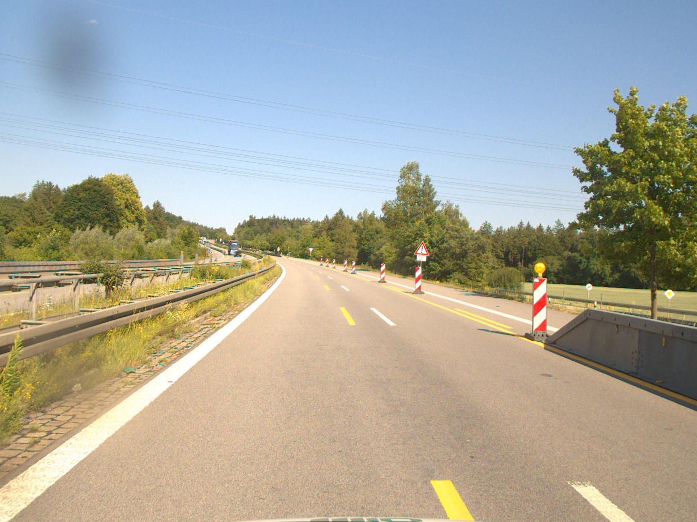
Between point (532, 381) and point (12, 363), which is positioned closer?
point (12, 363)

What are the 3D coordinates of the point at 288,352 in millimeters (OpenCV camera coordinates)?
(-963, 1391, 11247)

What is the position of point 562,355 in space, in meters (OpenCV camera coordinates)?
(3.40, 1.43, 11.29)

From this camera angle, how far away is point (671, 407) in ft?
24.1

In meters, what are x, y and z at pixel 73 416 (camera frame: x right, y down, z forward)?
(-2.57, 1.39, 6.53)

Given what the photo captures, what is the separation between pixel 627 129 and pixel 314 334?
53.9 feet

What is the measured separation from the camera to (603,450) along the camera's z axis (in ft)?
18.9

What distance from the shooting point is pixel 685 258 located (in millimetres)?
23880

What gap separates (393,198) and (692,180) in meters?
54.1

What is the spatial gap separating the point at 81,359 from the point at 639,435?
6086mm

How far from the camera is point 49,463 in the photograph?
5.02 metres

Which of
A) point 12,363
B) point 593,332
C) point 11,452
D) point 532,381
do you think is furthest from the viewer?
point 593,332

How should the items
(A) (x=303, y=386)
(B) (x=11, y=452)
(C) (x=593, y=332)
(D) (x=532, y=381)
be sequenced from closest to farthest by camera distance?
(B) (x=11, y=452)
(A) (x=303, y=386)
(D) (x=532, y=381)
(C) (x=593, y=332)

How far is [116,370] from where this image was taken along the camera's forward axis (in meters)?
8.90

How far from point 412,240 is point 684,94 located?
4617 cm

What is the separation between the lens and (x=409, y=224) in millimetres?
75917

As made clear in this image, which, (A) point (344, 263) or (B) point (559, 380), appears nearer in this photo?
(B) point (559, 380)

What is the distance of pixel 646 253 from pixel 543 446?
22.8 metres

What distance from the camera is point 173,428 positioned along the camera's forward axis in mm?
6187

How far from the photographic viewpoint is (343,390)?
8.08 meters

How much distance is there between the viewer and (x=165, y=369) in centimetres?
935

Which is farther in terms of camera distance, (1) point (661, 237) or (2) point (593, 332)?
(1) point (661, 237)

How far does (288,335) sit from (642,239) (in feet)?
57.0
